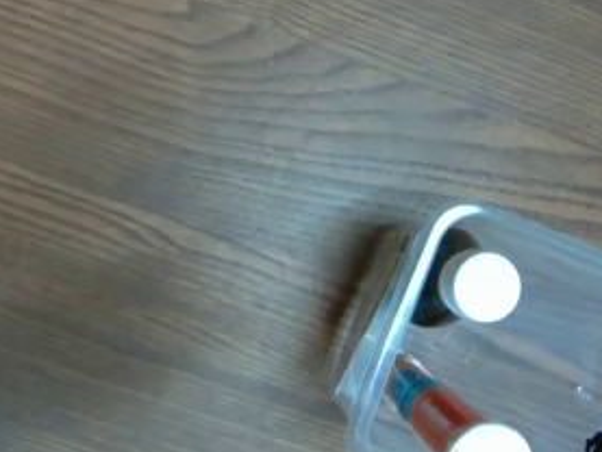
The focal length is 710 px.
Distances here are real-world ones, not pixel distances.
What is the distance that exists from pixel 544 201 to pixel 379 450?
177 mm

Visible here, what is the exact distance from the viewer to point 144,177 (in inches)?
15.40

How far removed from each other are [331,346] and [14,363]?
0.585ft

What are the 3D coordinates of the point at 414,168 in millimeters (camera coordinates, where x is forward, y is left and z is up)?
(419, -65, 34)

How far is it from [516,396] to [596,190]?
13.3 cm

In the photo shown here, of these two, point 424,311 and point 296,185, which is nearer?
point 424,311

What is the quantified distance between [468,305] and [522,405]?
16.0cm

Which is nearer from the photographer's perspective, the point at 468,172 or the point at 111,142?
the point at 111,142

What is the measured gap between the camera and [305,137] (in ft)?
1.336

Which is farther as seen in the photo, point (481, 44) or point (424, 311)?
point (481, 44)

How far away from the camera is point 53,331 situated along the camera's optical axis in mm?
383

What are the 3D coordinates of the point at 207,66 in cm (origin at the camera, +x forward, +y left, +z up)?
(39.7, 5.3, 9.1)

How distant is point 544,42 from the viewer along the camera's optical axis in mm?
433

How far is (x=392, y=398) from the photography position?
0.412m

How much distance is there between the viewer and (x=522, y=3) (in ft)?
1.410

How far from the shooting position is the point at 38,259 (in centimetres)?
38.1

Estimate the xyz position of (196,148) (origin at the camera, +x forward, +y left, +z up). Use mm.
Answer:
(396, 59, 44)

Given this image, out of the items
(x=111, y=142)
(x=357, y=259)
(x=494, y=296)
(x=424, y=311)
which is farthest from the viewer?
(x=357, y=259)

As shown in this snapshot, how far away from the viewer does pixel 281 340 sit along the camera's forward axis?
1.334 ft

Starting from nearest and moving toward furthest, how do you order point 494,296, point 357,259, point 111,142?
point 494,296, point 111,142, point 357,259

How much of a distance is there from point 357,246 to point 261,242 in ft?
0.183

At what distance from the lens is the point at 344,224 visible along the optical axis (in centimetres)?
41.2

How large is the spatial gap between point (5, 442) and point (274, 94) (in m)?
0.246
